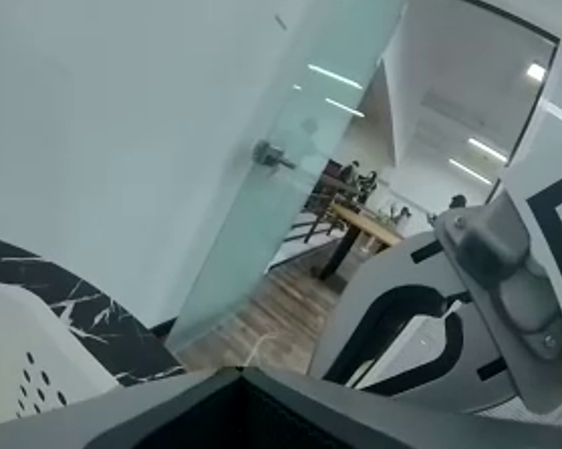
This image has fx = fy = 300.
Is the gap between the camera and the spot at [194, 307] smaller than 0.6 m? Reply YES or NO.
NO

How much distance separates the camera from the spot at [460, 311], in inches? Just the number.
5.2

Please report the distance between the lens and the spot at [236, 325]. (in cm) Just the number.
175.3

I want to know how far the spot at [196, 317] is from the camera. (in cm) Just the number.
124.8

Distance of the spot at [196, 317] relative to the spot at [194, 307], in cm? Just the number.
9.0

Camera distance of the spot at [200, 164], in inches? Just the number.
35.1

